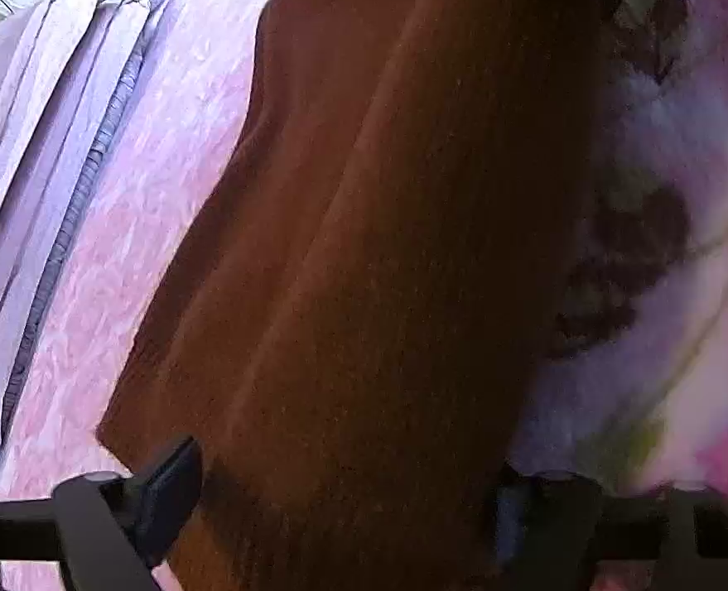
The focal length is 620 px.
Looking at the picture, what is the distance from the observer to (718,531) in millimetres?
78

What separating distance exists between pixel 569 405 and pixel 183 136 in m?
0.514

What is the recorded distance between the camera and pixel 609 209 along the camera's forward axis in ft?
0.528

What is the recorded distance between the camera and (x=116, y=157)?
0.792 metres

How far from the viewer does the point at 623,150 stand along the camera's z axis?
0.538 ft

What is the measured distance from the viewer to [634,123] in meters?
0.163

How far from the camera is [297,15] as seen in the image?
310 mm

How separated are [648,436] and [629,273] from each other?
0.142 ft

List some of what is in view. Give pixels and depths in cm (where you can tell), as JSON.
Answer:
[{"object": "pink quilt", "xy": [190, 118], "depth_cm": 58.4}, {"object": "brown knit garment", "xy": [380, 201]}]

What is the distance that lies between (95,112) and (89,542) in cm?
93.5

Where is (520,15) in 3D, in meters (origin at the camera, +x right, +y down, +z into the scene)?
(0.040, -0.070, 0.139)

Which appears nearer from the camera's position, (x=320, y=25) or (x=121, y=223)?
(x=320, y=25)

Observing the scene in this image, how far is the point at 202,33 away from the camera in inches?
27.98

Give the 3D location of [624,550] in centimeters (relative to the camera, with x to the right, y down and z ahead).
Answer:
(4.2, 4.0, 8.4)

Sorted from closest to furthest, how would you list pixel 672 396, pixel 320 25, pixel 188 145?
pixel 672 396 → pixel 320 25 → pixel 188 145

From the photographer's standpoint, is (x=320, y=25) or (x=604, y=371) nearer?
(x=604, y=371)

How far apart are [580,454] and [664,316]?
3.9 cm

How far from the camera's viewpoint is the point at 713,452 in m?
0.115
